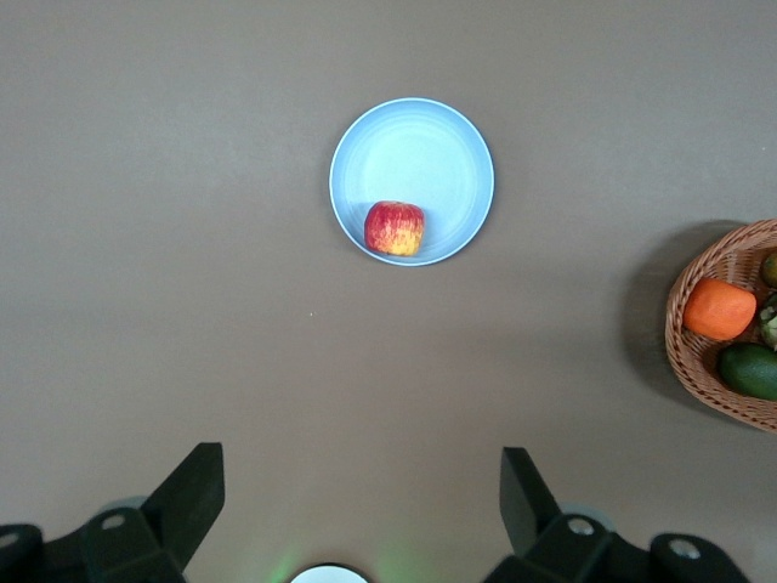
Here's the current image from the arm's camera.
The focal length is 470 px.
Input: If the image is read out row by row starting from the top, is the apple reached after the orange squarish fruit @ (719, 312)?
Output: No.
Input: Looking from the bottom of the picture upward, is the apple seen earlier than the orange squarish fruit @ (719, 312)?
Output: No.
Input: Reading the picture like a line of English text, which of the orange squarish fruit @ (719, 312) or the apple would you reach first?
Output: The apple.
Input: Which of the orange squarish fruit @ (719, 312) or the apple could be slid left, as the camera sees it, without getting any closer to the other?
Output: The apple.
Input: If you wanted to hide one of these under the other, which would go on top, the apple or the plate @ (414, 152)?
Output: The plate.
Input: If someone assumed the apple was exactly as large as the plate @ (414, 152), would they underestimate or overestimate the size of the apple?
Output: Overestimate.
